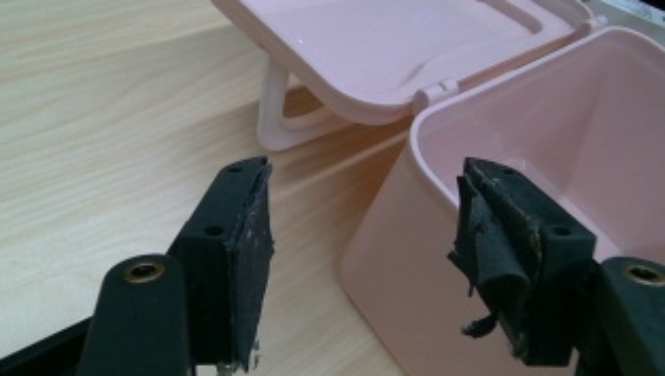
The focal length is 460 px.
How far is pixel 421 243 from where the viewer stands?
196 millimetres

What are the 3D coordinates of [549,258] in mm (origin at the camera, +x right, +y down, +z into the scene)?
(34, 11, 74)

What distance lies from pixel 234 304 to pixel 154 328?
0.018 metres

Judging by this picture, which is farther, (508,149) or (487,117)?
(508,149)

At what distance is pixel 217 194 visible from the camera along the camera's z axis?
0.087 metres

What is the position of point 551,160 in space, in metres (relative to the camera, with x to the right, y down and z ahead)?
(0.169, -0.022, 0.358)

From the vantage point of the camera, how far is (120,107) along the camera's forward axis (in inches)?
12.02

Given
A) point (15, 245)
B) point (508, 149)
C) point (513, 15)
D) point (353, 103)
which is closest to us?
point (353, 103)

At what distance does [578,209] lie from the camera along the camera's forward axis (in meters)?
0.358

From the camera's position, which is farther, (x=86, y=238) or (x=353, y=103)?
(x=86, y=238)

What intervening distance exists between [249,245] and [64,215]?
0.724 feet

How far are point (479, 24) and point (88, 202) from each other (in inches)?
10.69

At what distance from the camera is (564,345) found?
0.078 metres

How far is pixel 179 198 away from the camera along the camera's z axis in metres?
0.279

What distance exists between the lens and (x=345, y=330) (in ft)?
0.859

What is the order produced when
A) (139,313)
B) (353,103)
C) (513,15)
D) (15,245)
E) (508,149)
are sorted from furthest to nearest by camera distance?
1. (508,149)
2. (513,15)
3. (15,245)
4. (353,103)
5. (139,313)

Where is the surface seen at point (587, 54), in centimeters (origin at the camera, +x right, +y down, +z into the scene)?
(15.3, -8.1, 27.5)

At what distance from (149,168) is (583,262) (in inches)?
10.37

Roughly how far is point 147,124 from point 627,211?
34.0cm

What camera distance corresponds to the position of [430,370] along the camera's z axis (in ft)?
0.761

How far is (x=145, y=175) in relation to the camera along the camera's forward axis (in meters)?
0.282

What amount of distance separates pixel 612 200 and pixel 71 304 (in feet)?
1.164

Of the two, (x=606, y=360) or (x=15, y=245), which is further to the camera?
(x=15, y=245)
